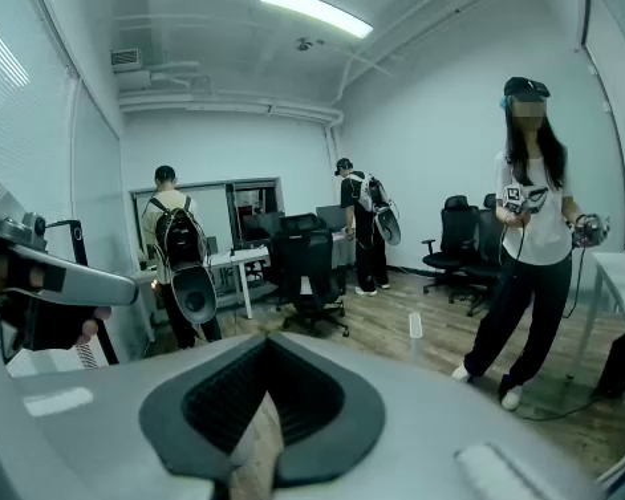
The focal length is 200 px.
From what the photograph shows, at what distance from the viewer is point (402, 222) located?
313.7 centimetres

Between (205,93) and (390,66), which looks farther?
(390,66)

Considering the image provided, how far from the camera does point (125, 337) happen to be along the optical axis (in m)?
1.163

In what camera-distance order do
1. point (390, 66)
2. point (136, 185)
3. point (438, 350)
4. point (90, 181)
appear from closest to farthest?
1. point (90, 181)
2. point (438, 350)
3. point (136, 185)
4. point (390, 66)

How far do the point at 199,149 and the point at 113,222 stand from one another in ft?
5.178

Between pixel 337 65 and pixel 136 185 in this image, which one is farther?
pixel 337 65

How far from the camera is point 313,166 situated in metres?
3.414

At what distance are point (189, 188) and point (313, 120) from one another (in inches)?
98.25

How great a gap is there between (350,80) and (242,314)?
4179mm

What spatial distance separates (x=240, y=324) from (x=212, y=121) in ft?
9.317

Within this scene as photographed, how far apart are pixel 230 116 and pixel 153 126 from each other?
1156 mm

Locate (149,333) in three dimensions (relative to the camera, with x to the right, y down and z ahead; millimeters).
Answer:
(-1684, 947, 1636)

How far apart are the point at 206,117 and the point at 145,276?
2365mm

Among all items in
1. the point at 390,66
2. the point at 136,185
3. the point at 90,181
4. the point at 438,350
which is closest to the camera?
the point at 90,181

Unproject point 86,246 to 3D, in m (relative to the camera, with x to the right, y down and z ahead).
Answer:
(-1.437, 0.004, 0.805)

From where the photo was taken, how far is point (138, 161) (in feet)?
6.029

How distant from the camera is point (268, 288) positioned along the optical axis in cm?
319.1

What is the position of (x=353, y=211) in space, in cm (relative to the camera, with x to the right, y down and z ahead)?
(53.1, -48.2, 256.7)

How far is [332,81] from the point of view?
121.34 inches

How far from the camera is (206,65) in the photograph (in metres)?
1.950

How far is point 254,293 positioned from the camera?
3.006m

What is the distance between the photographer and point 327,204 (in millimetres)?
3600

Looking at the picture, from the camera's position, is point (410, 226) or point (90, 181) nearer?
point (90, 181)
